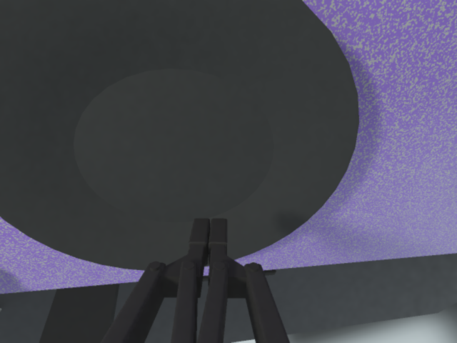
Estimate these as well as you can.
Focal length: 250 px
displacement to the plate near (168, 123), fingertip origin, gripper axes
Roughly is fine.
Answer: It needs 3 centimeters left, 6 centimeters up and 4 centimeters forward.
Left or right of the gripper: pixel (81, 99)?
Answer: Confirmed: left.
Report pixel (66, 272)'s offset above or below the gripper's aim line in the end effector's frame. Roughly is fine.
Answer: Roughly 12 centimeters down.
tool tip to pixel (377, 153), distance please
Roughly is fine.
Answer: roughly 16 centimeters
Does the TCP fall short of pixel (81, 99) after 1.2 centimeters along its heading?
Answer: Yes.
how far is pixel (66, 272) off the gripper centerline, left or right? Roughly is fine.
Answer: Just about 16 centimeters left.
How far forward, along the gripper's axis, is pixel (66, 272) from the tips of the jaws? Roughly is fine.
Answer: Looks like 8 centimeters.
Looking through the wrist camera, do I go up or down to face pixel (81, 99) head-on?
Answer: Move up in the image.
